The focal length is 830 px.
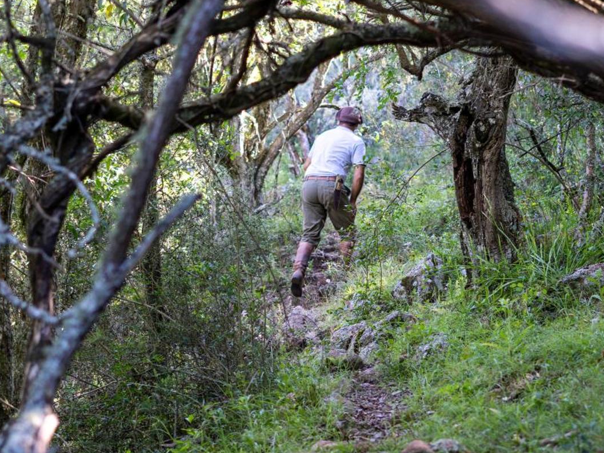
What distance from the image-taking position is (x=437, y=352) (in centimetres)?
589

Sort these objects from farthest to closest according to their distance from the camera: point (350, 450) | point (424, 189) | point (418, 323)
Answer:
point (424, 189) → point (418, 323) → point (350, 450)

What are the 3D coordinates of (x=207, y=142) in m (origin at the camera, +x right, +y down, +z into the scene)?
(-0.65, -0.58, 5.86)

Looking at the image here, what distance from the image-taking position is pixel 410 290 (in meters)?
7.49

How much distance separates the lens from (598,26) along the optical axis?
130 inches

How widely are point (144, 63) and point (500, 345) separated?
300cm

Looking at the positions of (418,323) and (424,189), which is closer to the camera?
(418,323)

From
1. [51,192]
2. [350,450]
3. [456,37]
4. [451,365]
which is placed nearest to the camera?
[51,192]

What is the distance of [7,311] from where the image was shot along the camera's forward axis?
5584 mm

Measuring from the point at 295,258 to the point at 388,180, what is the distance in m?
2.05

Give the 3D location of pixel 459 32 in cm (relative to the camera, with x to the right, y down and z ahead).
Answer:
(65, -80, 343)

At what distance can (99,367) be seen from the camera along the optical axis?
19.1ft

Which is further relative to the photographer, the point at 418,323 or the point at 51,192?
the point at 418,323

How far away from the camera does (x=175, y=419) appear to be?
18.2 feet

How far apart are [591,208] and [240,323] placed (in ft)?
11.0

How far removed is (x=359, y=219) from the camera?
365 inches

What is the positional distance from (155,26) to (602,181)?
5352 mm

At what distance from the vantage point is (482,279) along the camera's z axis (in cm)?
679

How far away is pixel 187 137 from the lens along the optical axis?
6071 millimetres

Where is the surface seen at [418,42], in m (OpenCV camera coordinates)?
(0.50, -0.79, 3.58)

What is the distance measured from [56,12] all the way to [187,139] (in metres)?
1.23

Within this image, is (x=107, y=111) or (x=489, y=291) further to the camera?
(x=489, y=291)

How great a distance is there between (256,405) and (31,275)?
2.99 m
